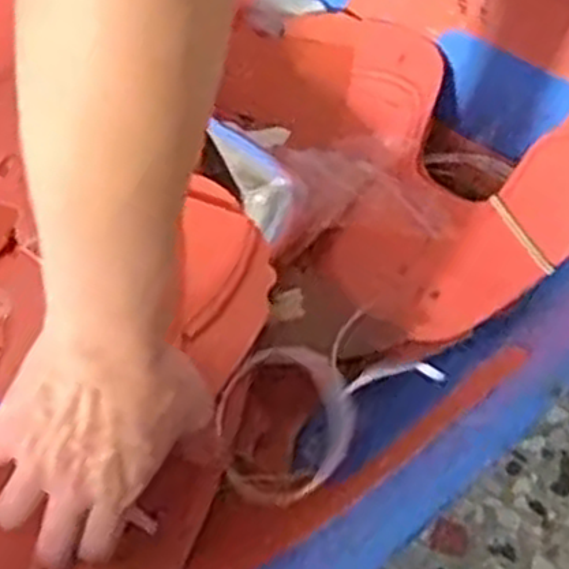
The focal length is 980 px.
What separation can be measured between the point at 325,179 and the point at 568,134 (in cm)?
15.3

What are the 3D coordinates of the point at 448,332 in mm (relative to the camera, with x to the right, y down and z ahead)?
(99, 28, 595)

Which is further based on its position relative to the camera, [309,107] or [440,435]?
[309,107]

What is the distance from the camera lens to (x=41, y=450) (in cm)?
46.0

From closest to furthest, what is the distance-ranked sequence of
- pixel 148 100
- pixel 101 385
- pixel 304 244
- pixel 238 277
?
pixel 148 100
pixel 101 385
pixel 238 277
pixel 304 244

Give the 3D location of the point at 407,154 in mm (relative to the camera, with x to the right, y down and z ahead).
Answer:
(81, -85, 637)

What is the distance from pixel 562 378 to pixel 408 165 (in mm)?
231

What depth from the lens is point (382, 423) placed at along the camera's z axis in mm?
567

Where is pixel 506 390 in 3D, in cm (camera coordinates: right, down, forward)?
(10.4, 4.9, 46.4)

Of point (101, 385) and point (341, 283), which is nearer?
point (101, 385)

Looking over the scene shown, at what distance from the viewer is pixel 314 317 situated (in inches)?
24.41

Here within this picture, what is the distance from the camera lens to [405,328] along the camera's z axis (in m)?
0.605

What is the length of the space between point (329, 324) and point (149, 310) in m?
0.222

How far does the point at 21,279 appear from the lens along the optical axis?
55.3 centimetres

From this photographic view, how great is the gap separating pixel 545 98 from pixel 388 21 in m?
0.123

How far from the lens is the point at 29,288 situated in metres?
0.550

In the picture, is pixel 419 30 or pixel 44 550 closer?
pixel 44 550

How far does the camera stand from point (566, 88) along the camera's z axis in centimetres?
58.5

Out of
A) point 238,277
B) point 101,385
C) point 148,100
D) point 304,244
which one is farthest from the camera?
point 304,244

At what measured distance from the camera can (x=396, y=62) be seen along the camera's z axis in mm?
653

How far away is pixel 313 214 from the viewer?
2.053 feet

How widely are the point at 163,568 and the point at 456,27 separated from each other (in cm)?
37.5

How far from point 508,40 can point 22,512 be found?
1.296 feet
